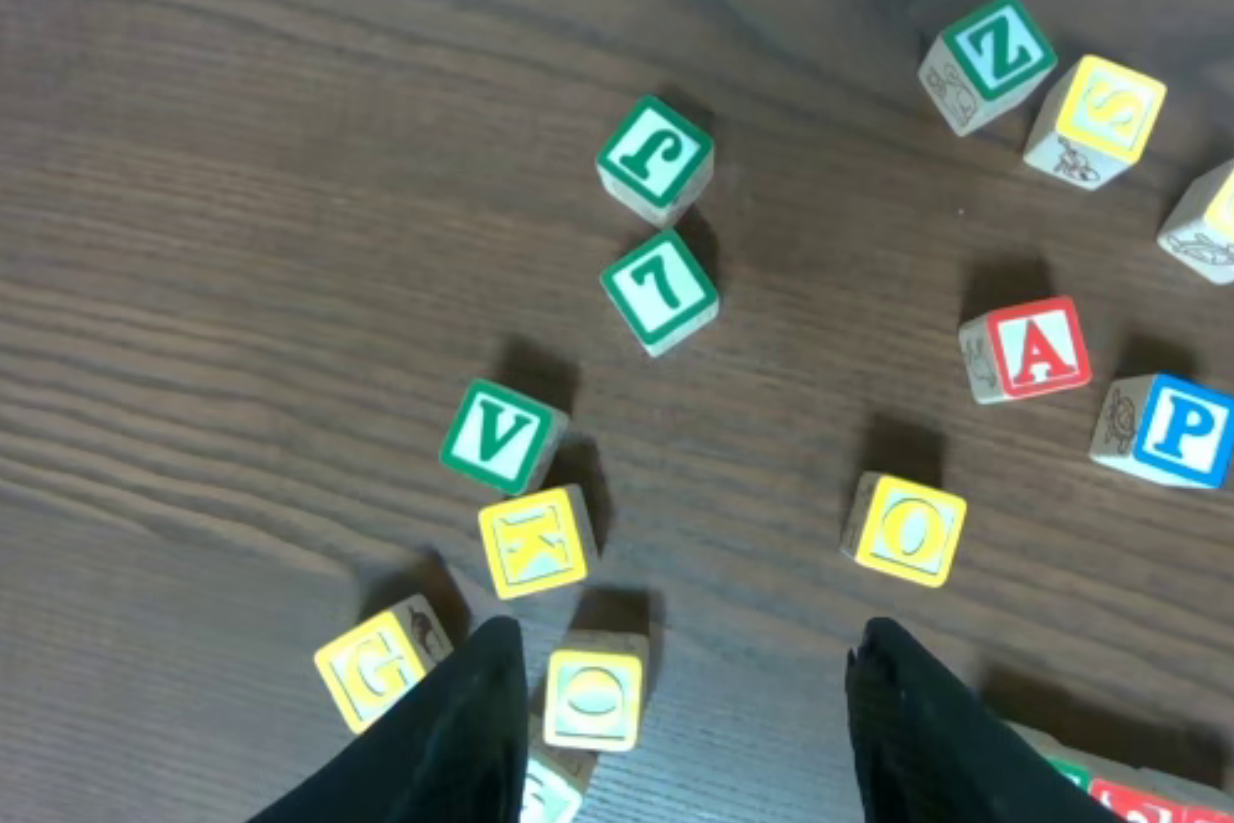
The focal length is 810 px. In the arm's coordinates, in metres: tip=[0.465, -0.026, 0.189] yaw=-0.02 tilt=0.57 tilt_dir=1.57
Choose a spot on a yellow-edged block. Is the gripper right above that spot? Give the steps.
Yellow-edged block: pixel (541, 554)
Spot straight below the gripper: (681, 537)
Gap right in the picture ≈ -0.045 m
Gap up in the picture ≈ -0.004 m
Picture right, in the arm's axes = (cos(yaw), sin(yaw)) = (cos(-0.02), sin(-0.02)) = (1.000, -0.020)
Picture up, in the arm's axes = (-sin(yaw), cos(yaw)) = (0.020, 1.000)
Move = gap right × picture right + gap up × picture up = -0.045 × (1.000, -0.020) + (-0.004) × (0.020, 1.000) = (-0.045, -0.003) m
Target = tip + move = (0.465, -0.026) + (-0.045, -0.003) = (0.420, -0.029) m
Length of the move = √((-0.045)² + (-0.003)²) = 0.045 m
Lined up (within 0.02 m)? 0.045 ≥ 0.02, so no
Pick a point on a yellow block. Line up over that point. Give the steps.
Yellow block: pixel (1113, 97)
Spot straight below the gripper: (681, 537)
Gap right in the picture ≈ 0.142 m
Gap up in the picture ≈ 0.149 m
Picture right, in the arm's axes = (cos(yaw), sin(yaw)) = (cos(-0.02), sin(-0.02)) = (1.000, -0.020)
Picture up, in the arm's axes = (-sin(yaw), cos(yaw)) = (0.020, 1.000)
Move = gap right × picture right + gap up × picture up = 0.142 × (1.000, -0.020) + 0.149 × (0.020, 1.000) = (0.145, 0.146) m
Target = tip + move = (0.465, -0.026) + (0.145, 0.146) = (0.610, 0.120) m
Length of the move = √(0.145² + 0.146²) = 0.206 m
Lined up to begin with (within 0.02 m)? 0.206 ≥ 0.02, so no
